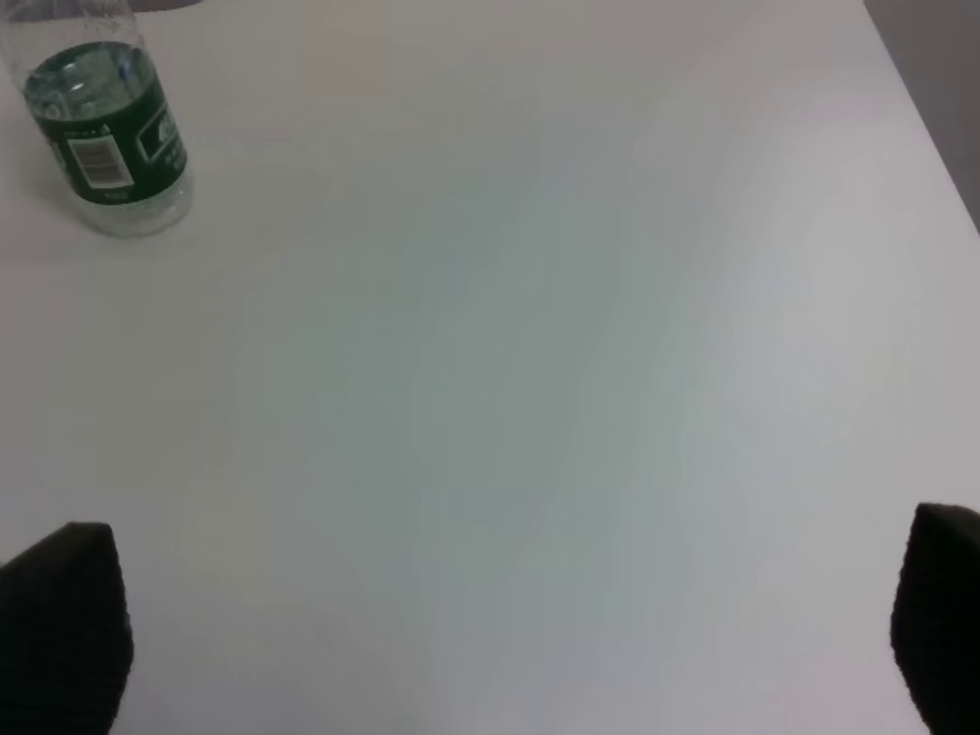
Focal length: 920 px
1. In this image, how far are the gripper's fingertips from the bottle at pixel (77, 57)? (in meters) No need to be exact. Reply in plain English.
roughly 0.35 m
